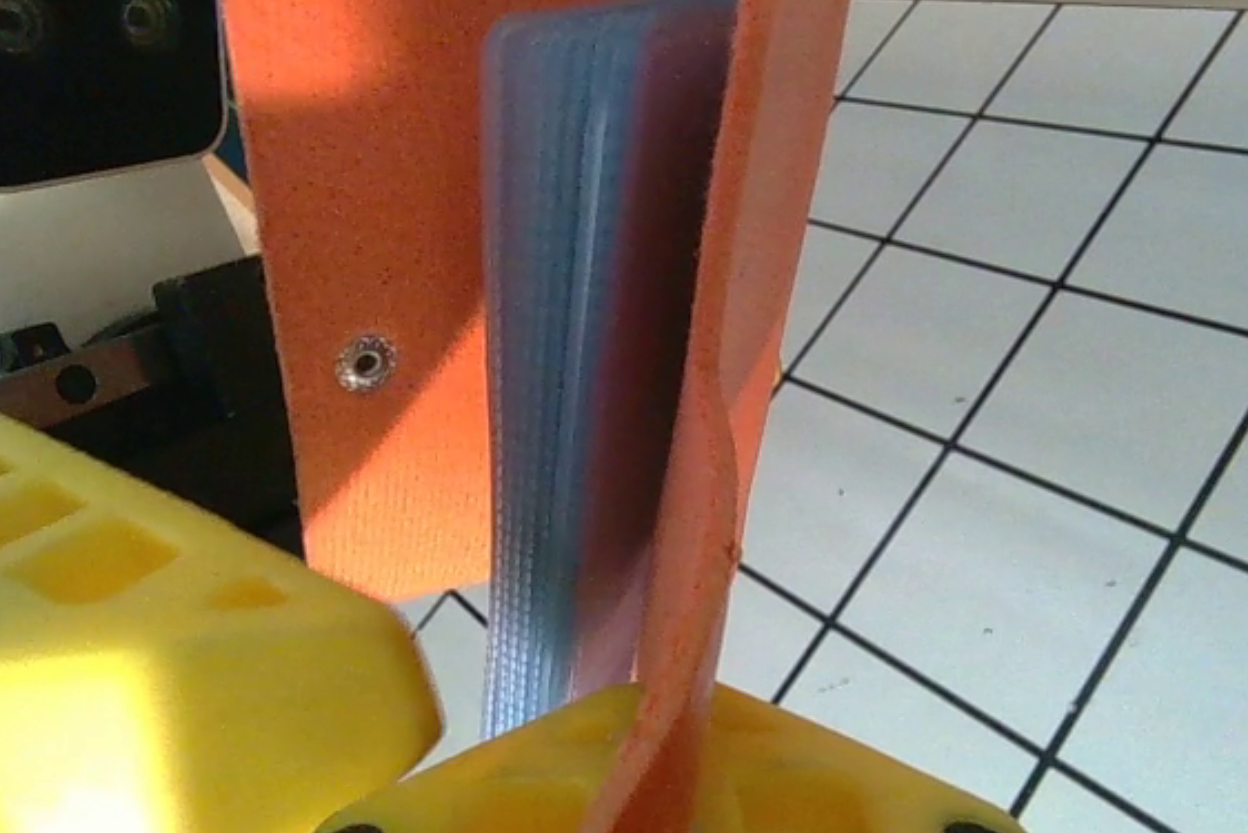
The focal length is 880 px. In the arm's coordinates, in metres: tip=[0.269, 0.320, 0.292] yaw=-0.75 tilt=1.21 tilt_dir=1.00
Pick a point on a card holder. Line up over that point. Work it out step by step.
Card holder: at (369, 201)
Going straight down, the gripper lands: below the image
Offset right in the image ~ -0.016 m
Offset up in the image ~ 0.052 m
Image right, in the arm's axes = (cos(yaw), sin(yaw)) = (cos(-0.75), sin(-0.75)) = (0.732, -0.682)
Image up, in the arm's axes = (-sin(yaw), cos(yaw)) = (0.682, 0.732)
Move = offset right * image right + offset up * image up = -0.016 * (0.732, -0.682) + 0.052 * (0.682, 0.732) = (0.024, 0.049) m
New position = tip + move = (0.269, 0.320) + (0.024, 0.049) = (0.293, 0.369) m
Distance to move = sqrt(0.024**2 + 0.049**2) = 0.055 m
Already lined up (within 0.02 m)? 0.055 >= 0.02, so no
